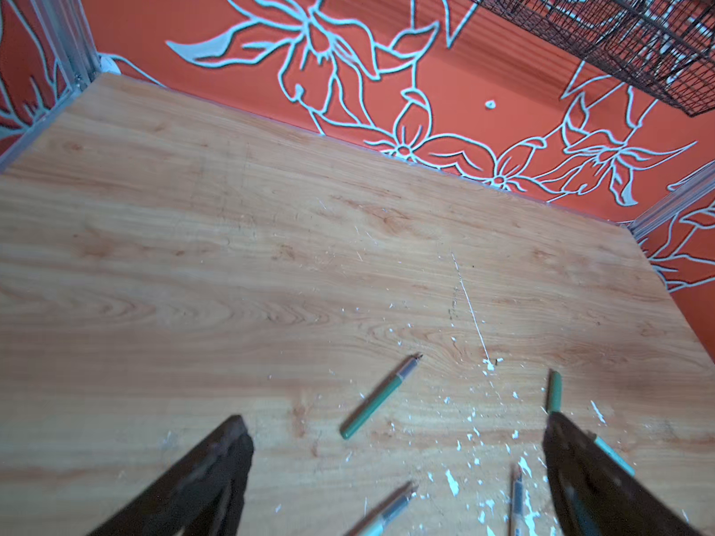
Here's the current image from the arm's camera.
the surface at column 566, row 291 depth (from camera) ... 50 centimeters
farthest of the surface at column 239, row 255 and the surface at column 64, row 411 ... the surface at column 239, row 255
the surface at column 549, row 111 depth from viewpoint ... 52 centimeters
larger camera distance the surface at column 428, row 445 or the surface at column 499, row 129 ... the surface at column 499, row 129
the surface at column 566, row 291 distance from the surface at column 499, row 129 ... 31 centimeters
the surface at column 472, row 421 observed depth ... 34 centimeters
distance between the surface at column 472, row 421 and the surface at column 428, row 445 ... 6 centimeters
